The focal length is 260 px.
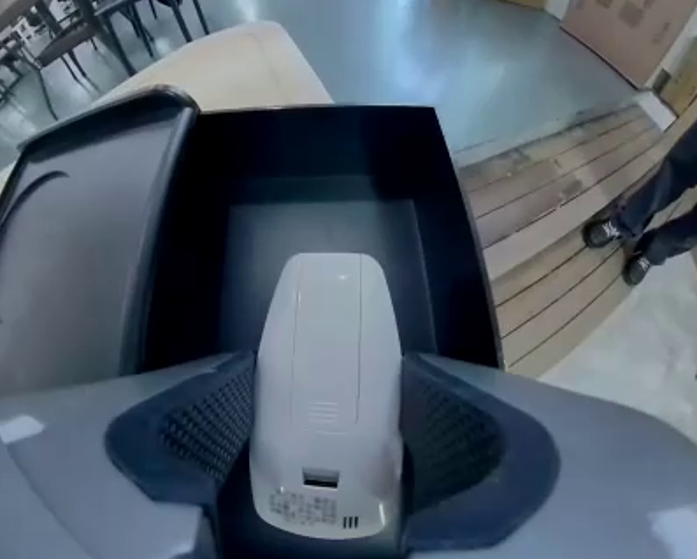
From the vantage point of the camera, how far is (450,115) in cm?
75.2

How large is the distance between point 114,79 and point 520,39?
217.6 cm

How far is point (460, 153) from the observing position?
0.708 m

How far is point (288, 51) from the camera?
0.656ft

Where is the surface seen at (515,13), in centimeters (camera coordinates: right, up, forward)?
(106.2, 153.9, 97.0)

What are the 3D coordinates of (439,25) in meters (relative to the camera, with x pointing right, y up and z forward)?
(0.476, 1.210, 0.909)

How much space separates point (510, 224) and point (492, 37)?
1052 mm

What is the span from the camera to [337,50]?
848mm

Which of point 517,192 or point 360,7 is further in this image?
point 360,7

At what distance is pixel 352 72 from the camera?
807 millimetres

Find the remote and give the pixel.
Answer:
(323, 362)

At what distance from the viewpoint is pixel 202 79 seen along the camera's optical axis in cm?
19.4

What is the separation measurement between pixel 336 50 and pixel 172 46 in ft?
3.067

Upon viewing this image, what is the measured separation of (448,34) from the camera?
88.8 centimetres

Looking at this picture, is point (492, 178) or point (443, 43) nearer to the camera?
point (492, 178)

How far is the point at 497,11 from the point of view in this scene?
0.968 metres

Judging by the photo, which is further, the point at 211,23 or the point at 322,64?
the point at 211,23

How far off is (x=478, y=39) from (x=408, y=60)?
46.4cm
